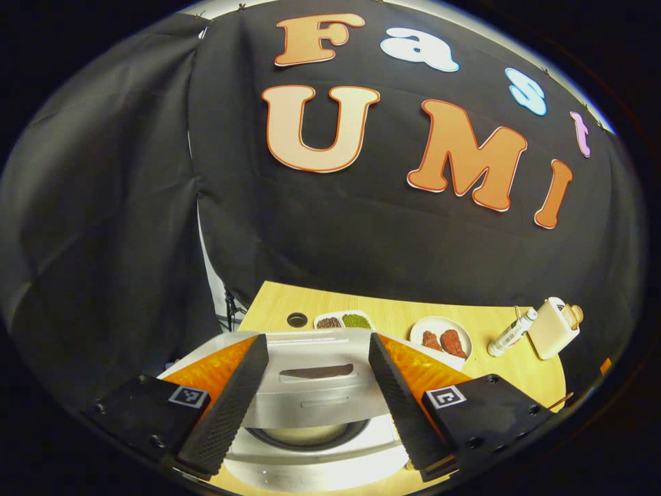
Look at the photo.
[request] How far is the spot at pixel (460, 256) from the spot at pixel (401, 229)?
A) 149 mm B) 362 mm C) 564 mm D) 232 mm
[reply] D)
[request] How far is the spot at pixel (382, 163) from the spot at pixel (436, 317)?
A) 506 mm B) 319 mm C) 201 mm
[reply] A)
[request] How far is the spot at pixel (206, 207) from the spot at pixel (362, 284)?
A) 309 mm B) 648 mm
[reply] B)
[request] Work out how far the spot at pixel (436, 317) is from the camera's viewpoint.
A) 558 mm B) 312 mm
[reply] A)
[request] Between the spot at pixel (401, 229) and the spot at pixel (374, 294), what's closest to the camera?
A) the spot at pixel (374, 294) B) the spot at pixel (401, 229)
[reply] B)
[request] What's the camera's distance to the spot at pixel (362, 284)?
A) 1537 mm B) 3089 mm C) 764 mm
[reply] C)
